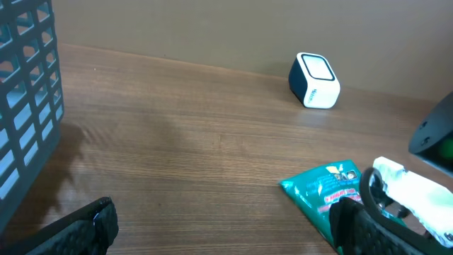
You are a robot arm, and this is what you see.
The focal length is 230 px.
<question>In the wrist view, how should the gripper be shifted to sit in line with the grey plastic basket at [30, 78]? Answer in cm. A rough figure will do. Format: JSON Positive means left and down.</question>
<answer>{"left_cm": 19, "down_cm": -2}</answer>
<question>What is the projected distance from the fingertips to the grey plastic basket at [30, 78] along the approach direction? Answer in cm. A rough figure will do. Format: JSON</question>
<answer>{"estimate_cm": 15}</answer>
